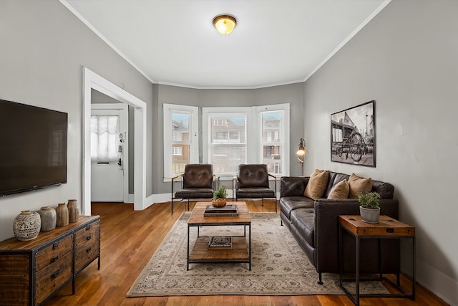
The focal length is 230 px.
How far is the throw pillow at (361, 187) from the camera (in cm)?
253.1
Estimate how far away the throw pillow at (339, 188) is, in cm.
262.1
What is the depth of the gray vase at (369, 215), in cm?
189.7
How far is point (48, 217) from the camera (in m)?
1.950
